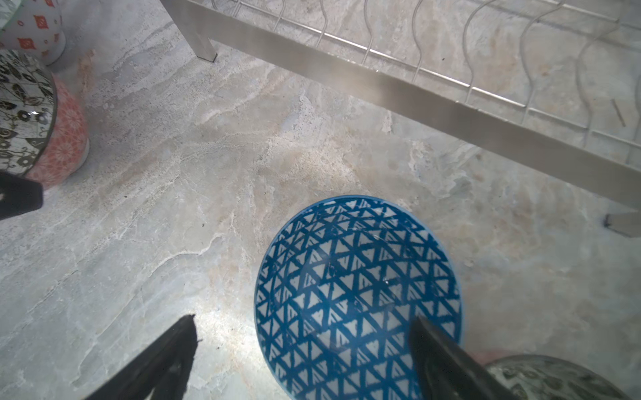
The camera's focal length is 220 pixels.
Question: Suppose the right side of the image were blacked out. Would the part of the pink-sided leafy bowl at pixel (38, 114) be hidden?
Answer: no

Question: Should the operator aim the camera further left or right to push the pink-sided leafy bowl at pixel (38, 114) out of the frame sooner?
Answer: right

